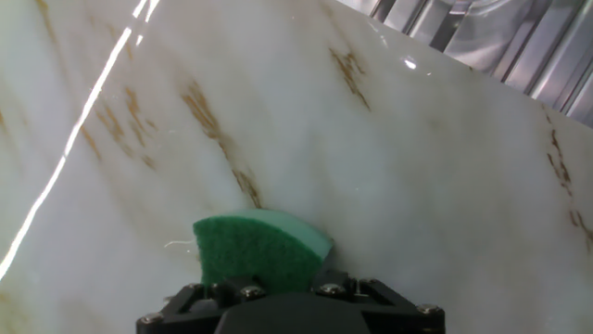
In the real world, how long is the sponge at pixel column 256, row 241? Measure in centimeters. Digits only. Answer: 6.3
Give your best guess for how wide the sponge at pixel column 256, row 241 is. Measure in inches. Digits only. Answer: 1.3
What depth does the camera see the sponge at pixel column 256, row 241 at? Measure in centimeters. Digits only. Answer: 20.2
